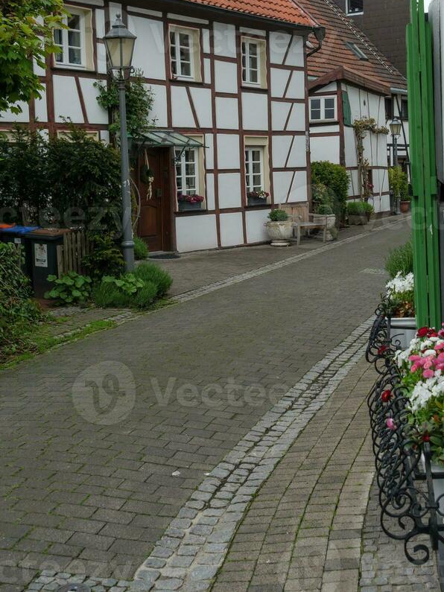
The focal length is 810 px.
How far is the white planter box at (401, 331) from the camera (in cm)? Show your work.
Edges: (403, 317), (403, 350)
Actual size ~ 24.0 cm
Apparent size = 350 - 317 = 33 px
Distance from the camera = focal length * actual size / apparent size = 810 * 24.0 / 33 = 589.1 cm
